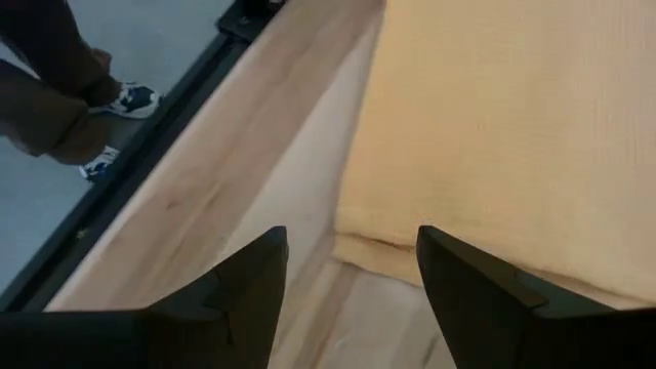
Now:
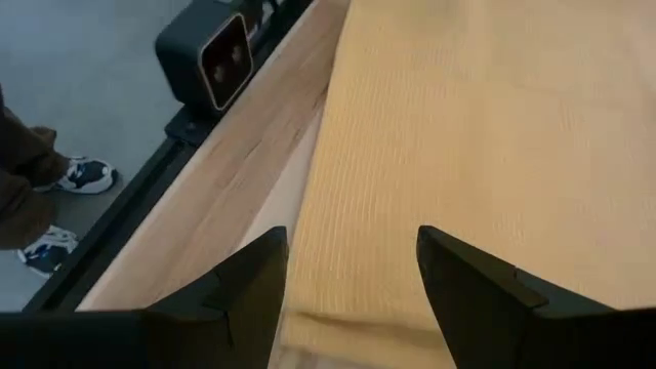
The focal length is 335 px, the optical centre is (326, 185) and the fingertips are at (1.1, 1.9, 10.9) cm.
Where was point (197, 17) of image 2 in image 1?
out of view
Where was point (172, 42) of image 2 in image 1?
out of view
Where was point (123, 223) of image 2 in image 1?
[165, 132]
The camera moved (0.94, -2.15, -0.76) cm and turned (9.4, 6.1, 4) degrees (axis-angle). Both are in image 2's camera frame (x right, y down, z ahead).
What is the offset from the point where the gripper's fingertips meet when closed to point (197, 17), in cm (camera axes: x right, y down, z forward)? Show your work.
In image 1: out of view, so can't triangulate
Depth ≈ 18.0 cm
Right of the camera = (x - centre x) · depth / focal length = (197 - 326) · 18.0 / 335 = -6.9 cm
Down from the camera = (y - centre y) · depth / focal length = (17 - 185) · 18.0 / 335 = -9.0 cm
Offset = (right, down, depth) - fingertips = (-6.9, -9.0, 18.0) - (1.1, 1.9, 10.9) = (-8.0, -10.9, 7.1) cm
Would the fingertips close on that exact spot? no
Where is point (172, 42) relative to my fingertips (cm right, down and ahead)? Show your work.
In image 1: out of view, so can't triangulate
Depth ≈ 17.1 cm
Right of the camera ≈ -8.0 cm
Down from the camera ≈ -7.4 cm
Offset = (right, down, depth) - fingertips = (-8.0, -7.4, 17.1) - (1.1, 1.9, 10.9) = (-9.1, -9.3, 6.2) cm
Would the fingertips close on that exact spot? no
